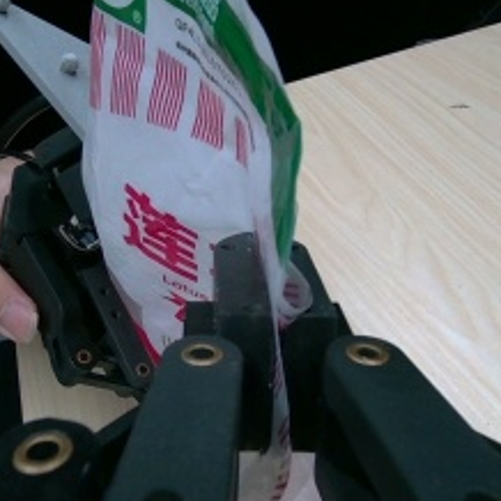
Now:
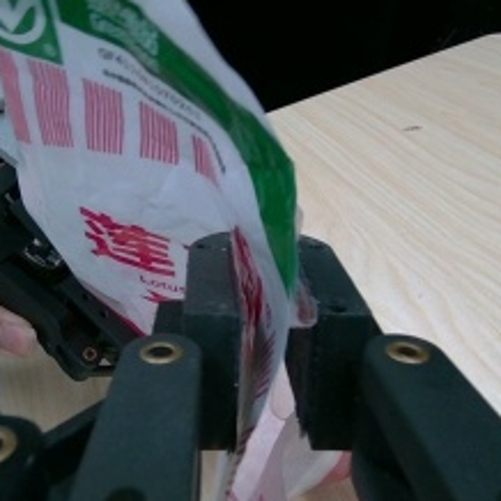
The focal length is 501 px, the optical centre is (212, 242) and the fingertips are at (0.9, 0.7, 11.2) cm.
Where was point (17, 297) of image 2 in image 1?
[35, 275]
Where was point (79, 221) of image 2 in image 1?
[121, 200]
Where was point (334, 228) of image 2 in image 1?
[372, 207]
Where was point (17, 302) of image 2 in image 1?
[33, 280]
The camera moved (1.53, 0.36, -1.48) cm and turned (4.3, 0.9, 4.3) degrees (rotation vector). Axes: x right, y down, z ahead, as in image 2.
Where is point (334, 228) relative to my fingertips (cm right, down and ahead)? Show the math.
In image 1: (372, 207)
Lens distortion: small
Without the rotation = (372, 207) rotated by (-4.3, -0.9, -4.3) degrees = (361, 233)
Disparity in x = 361 - 334 = 27 px
Pixels from centre = 361 - 212 = 149 px
Depth = (focal length * move right - pixels from centre * move ahead) / disparity = (501 * 1.53 - 149 * (-1.48)) / 27 = (766.53 - (-220.52)) / 27 = 987.05 / 27 = 36.6 cm
Right of the camera = (x - centre x) * depth / focal length = (334 - 212) * 36.6 / 501 = 8.9 cm
Down from the camera = (y - centre y) * depth / focal length = (228 - 242) * 36.6 / 501 = -1.0 cm
Offset = (right, down, depth) - fingertips = (8.9, -1.0, 36.6) - (0.9, 0.7, 11.2) = (8.0, -1.7, 25.4) cm
Between the fingers? no
